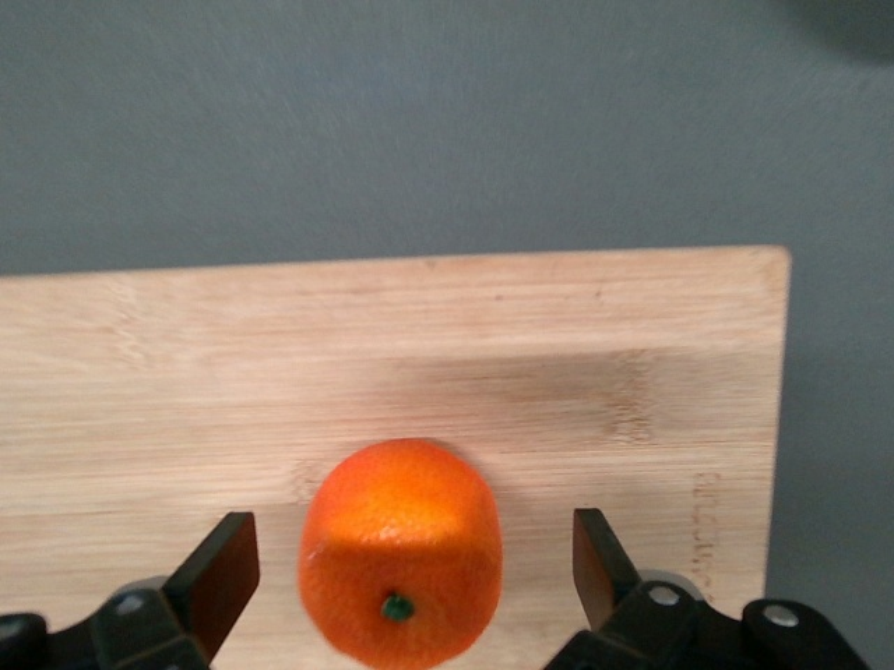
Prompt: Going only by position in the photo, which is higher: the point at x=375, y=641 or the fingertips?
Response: The fingertips

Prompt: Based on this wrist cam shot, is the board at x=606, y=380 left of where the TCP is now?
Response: No

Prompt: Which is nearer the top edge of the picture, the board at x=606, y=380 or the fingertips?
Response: The board at x=606, y=380

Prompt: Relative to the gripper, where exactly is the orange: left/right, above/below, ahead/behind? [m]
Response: Left: 0.004 m, then up: 0.004 m, then back: 0.007 m

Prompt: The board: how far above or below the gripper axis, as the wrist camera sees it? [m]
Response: Up: 0.044 m

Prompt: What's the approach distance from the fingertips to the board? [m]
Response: 0.039 m

